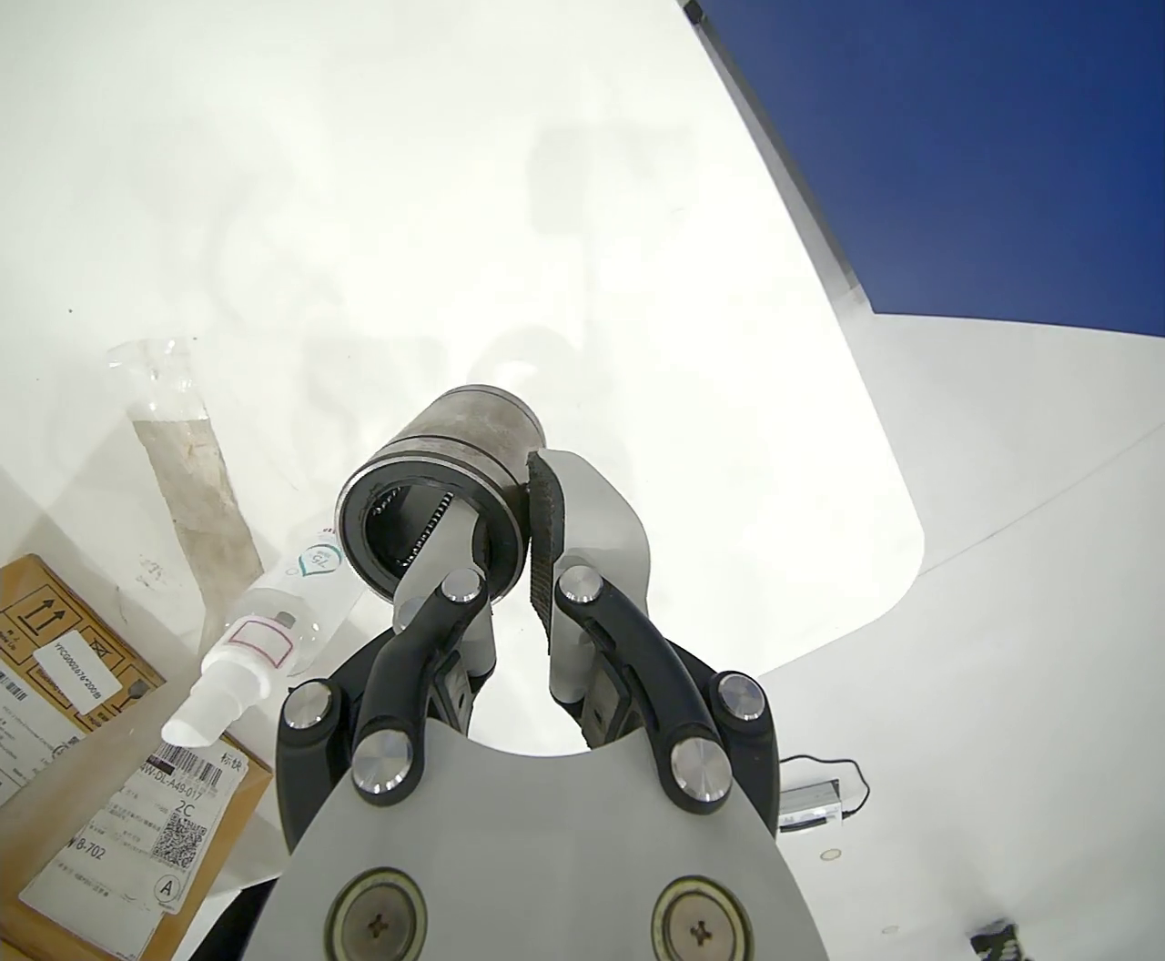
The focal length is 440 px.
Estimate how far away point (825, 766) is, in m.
1.192
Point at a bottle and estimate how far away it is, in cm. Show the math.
Pixel: (285, 619)
Edge pixels: (228, 616), (295, 674)
Apparent size = √((295 - 228)² + (674 - 616)²) = 89 px
Real size ≈ 3.2 cm
Distance = focal length × real size / apparent size = 440 × 3.2 / 89 = 15.8 cm
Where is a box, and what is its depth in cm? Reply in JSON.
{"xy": [131, 882], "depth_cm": 21.6}
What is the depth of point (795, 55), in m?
0.514
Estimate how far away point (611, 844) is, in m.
0.053
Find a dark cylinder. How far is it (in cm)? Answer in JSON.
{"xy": [467, 449], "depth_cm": 11.8}
